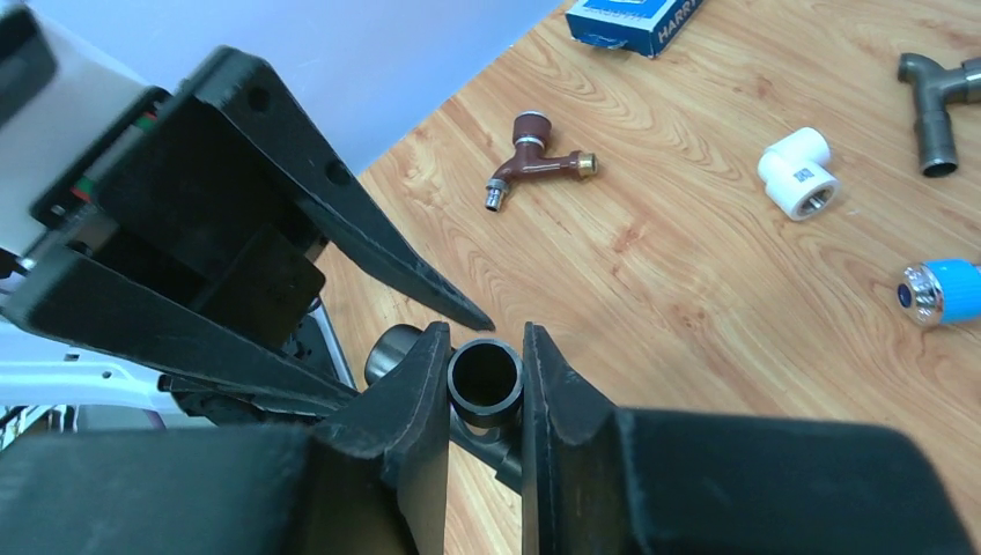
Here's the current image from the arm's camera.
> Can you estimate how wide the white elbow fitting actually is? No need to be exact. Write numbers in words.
Five centimetres
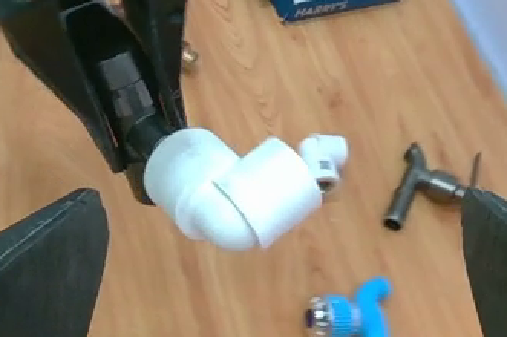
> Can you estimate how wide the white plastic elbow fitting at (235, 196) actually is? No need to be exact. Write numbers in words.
Four centimetres
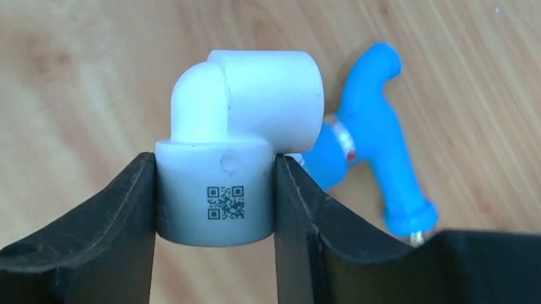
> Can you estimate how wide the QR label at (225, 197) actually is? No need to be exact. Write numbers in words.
One centimetre
